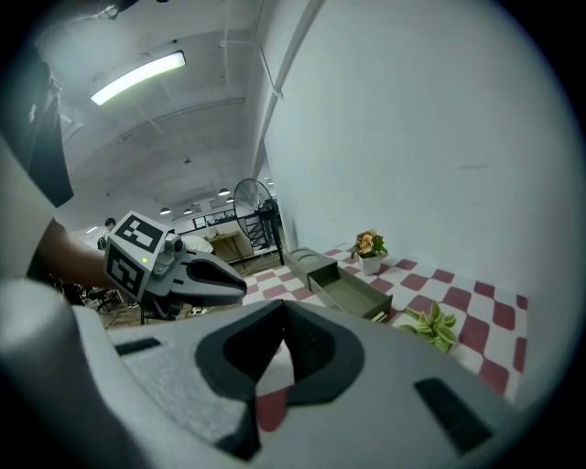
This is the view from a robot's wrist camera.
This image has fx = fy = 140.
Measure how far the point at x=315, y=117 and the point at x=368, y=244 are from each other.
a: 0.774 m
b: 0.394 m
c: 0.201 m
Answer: a
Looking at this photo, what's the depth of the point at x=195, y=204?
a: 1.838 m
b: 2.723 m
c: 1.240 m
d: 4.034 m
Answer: d
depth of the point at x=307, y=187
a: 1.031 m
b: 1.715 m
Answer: a
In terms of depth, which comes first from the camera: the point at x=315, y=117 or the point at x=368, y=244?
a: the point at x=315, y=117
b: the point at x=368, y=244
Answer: b
